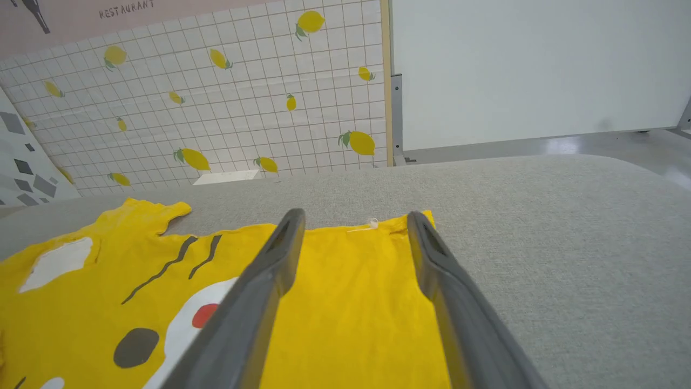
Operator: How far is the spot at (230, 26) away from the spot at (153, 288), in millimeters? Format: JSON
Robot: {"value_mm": 745}
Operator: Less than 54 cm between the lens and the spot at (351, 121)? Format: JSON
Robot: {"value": false}
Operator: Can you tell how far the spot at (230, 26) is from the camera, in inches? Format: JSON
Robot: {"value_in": 28.3}
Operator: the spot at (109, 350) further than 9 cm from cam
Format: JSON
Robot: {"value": true}
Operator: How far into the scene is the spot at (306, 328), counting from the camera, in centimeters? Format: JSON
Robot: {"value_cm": 18.6}
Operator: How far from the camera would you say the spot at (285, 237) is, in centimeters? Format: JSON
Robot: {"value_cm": 9.3}
